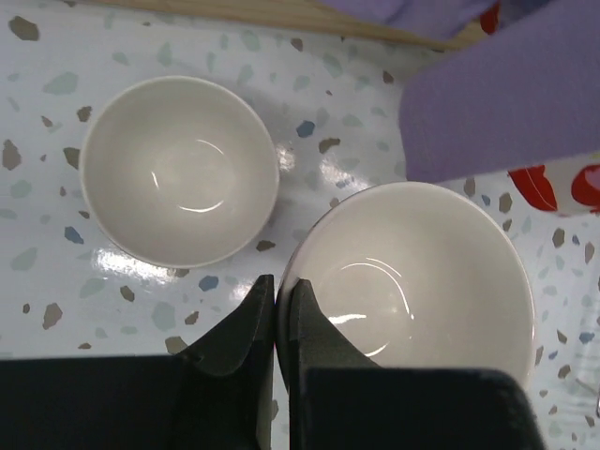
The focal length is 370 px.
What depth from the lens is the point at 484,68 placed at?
0.137m

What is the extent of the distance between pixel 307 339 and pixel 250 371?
0.024 meters

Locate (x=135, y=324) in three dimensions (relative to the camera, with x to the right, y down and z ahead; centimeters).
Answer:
(-13.3, 7.5, 28.2)

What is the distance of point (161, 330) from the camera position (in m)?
0.287

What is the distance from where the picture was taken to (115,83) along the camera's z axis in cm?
26.2

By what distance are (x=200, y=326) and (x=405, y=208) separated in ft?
0.659

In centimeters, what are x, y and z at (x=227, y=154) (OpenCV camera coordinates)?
(-5.7, -5.4, 26.6)

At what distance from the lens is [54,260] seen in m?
0.266

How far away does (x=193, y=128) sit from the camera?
0.244 metres

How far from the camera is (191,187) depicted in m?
0.261

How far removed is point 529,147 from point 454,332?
0.345 ft

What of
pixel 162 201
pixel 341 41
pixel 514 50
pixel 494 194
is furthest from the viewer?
pixel 494 194

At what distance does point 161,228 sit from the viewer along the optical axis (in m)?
0.234

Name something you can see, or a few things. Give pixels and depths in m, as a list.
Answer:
- off-white bowl (417, 281): 0.199 m

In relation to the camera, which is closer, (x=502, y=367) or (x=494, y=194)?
(x=502, y=367)

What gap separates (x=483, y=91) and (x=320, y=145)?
16.8 centimetres

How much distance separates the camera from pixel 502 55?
0.127 m

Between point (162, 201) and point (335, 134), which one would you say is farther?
point (335, 134)
